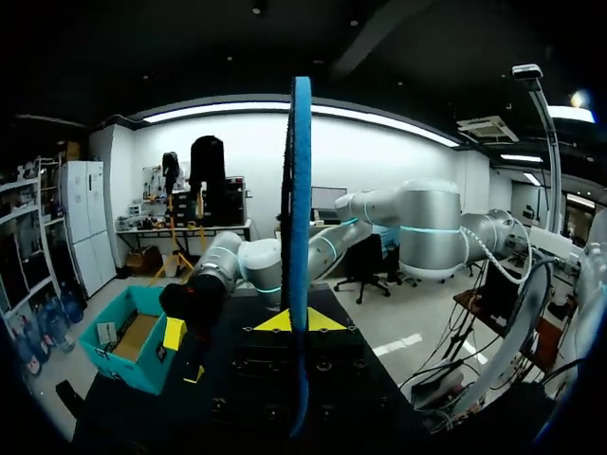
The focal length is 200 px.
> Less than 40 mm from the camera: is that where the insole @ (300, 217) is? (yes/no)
no
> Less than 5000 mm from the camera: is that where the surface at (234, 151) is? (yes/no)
yes
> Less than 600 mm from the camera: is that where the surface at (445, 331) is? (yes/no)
no
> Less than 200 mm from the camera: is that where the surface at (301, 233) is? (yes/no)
yes
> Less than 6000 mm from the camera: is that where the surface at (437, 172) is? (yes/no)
yes
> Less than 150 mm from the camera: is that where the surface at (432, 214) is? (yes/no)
no
